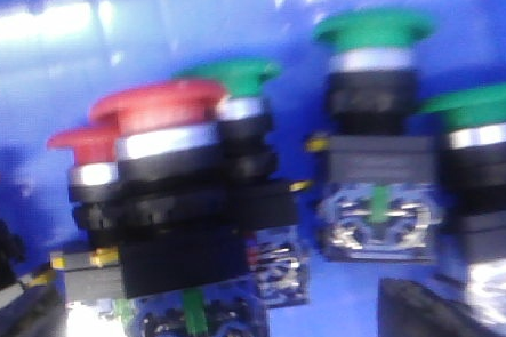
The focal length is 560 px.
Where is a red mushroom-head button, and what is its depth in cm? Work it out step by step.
Pixel: (173, 103)
Opposite edges: (89, 118), (226, 94)
Size in pixels = √((226 − 89)² + (118 − 94)²) = 139 px
Physical size ≈ 3.7 cm
Distance = focal length × physical size / size in pixels = 560 × 3.7 / 139 = 14.9 cm
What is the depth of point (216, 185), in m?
0.151
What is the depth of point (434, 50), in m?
0.200
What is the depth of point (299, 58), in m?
0.198
